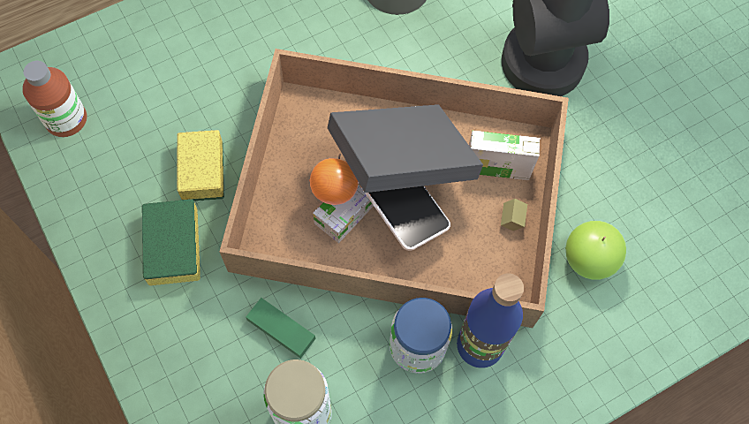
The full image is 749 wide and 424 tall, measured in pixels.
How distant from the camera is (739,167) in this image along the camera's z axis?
3.958 feet

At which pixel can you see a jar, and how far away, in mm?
(419, 335), 1003 mm

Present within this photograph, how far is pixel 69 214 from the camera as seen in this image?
1163mm

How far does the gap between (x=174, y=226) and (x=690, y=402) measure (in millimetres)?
1378

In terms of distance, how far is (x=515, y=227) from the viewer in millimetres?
1148

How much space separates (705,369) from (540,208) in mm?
1079

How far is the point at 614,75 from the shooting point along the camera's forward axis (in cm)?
126.2

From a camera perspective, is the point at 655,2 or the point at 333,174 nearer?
the point at 333,174

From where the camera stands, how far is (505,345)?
1.01 meters

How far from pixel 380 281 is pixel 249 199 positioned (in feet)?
0.73

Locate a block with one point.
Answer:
(281, 328)

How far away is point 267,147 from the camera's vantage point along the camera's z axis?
1204 mm

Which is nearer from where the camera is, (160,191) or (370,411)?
(370,411)

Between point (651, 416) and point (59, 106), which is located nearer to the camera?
point (59, 106)

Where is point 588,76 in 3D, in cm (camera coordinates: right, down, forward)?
(31.0, -19.6, 126.1)

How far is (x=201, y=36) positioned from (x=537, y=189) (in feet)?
1.75

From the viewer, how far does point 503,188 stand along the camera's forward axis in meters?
1.19

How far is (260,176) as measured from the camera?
1.19m

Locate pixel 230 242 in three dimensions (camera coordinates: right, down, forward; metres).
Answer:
(-0.180, 0.038, 1.082)
